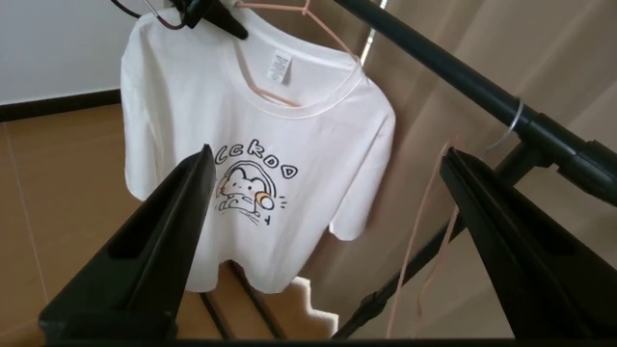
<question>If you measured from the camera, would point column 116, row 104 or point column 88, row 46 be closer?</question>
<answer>Point column 88, row 46.</answer>
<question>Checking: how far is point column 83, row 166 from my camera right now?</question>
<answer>4.8 ft.</answer>
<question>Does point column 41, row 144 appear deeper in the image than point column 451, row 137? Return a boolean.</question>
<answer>True</answer>
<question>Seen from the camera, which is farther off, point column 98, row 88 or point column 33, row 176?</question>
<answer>Point column 98, row 88.</answer>
